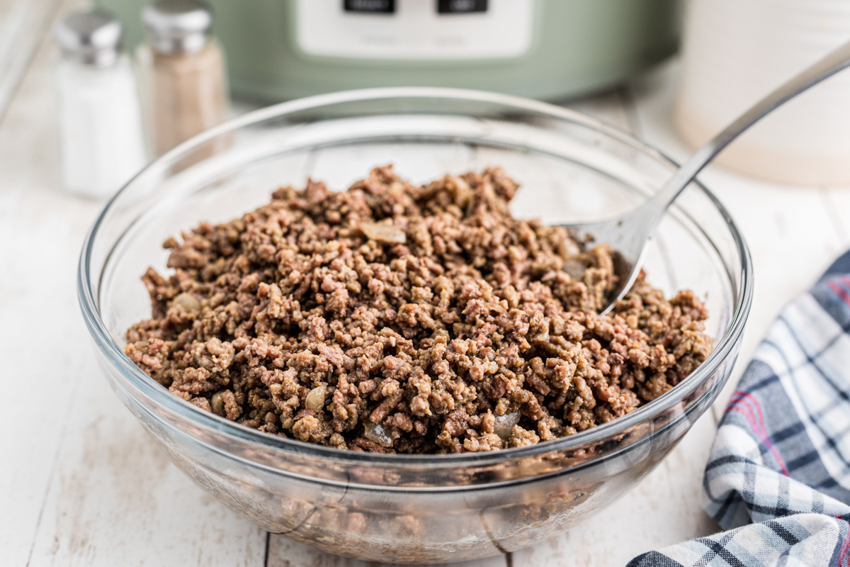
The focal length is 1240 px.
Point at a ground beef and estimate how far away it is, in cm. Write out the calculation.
Location: (409, 320)
Endpoints: (154, 307), (706, 337)
Span in pixels = √((706 - 154)² + (337 - 307)²) = 553 px
Actual span ≈ 19.3 cm
Depth = focal length × actual span / span in pixels = 1240 × 19.3 / 553 = 43.3 cm
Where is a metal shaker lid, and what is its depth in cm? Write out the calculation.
Location: (89, 37)
Endpoints: (52, 30), (120, 42)
Span in pixels = √((120 - 52)² + (42 - 30)²) = 69 px
Actual span ≈ 3.2 cm
Depth = focal length × actual span / span in pixels = 1240 × 3.2 / 69 = 57.5 cm
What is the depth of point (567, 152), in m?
0.549
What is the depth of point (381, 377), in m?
0.414
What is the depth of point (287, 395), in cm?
40.7
